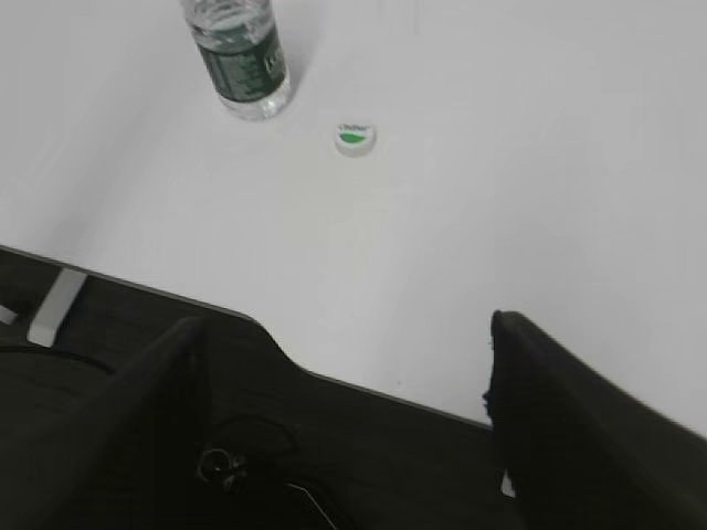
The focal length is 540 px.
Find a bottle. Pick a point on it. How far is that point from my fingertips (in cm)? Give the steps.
Where the fingertips would meet: at (350, 358), depth ≈ 12.1 cm
Bottle: at (234, 32), depth ≈ 36.1 cm
Forward = object depth - fingertip depth = 36.1 - 12.1 = 24.0 cm
Right of the fingertips ≈ -7.9 cm
Down from the fingertips ≈ -16.6 cm
Total distance = √(forward² + right² + down²) = √(24.0² + (-7.9)² + (-16.6)²) = 30.2 cm
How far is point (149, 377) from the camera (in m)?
0.091
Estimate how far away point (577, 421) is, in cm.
7.9
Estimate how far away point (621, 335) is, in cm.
34.7
